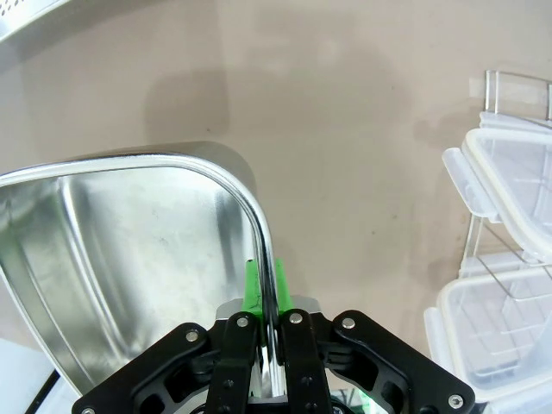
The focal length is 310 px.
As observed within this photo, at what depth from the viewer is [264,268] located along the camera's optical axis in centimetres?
12.4

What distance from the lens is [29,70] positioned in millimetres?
257

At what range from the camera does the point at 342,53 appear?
236mm

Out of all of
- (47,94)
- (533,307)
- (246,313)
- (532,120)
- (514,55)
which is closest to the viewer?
(246,313)

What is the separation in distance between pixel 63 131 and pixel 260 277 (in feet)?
1.008

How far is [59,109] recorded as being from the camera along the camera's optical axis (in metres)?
0.276

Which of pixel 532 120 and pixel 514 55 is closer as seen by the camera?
pixel 514 55

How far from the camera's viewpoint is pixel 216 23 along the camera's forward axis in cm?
23.3

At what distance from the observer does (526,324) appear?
13.66 inches

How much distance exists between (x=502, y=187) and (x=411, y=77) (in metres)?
0.129

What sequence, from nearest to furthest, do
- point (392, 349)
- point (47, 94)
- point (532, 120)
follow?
point (392, 349) → point (532, 120) → point (47, 94)

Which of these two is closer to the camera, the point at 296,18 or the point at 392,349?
the point at 392,349

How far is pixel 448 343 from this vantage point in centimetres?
23.4

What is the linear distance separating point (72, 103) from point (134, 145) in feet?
0.305

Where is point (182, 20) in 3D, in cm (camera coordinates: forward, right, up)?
(23.3, -8.2, 17.0)

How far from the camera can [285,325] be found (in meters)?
0.106

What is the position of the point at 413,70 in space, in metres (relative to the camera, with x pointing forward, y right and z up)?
(0.234, 0.119, 0.123)

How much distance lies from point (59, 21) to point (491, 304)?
1.985ft

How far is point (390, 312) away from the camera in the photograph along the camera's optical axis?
0.350m

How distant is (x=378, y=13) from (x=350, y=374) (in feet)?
0.853

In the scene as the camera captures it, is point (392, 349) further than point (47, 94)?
No

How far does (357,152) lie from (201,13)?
0.187 meters

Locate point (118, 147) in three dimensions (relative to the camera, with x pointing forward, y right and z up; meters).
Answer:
(0.291, -0.162, 0.068)
